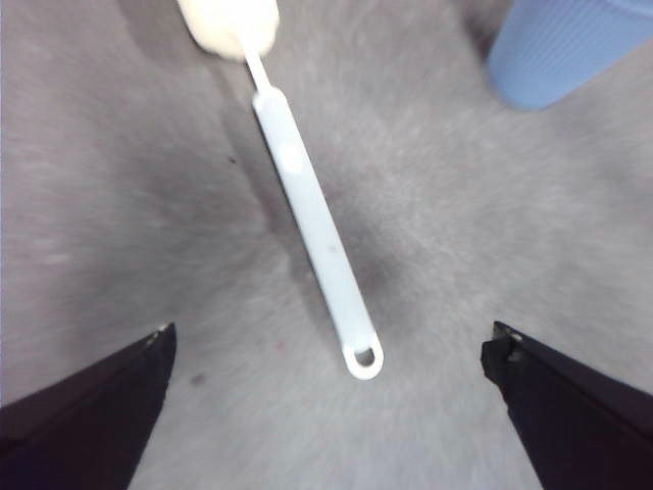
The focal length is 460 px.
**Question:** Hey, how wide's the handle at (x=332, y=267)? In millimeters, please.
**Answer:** 18 millimeters

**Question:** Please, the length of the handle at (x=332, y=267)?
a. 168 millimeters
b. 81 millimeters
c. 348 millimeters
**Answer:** a. 168 millimeters

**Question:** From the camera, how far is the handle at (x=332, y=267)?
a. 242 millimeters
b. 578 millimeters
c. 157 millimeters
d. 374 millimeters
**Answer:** a. 242 millimeters

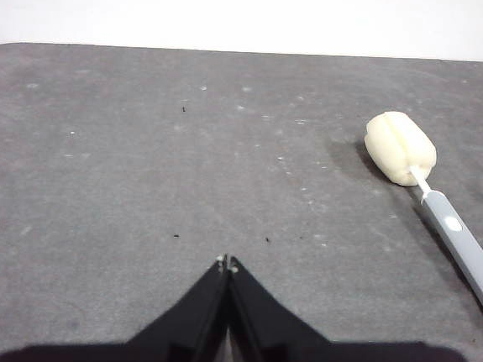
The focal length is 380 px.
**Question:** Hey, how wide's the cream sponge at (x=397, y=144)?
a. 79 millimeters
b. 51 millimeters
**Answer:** b. 51 millimeters

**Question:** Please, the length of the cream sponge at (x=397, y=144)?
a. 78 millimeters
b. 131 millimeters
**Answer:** a. 78 millimeters

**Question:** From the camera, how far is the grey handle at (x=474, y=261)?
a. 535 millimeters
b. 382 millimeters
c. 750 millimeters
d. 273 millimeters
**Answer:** d. 273 millimeters

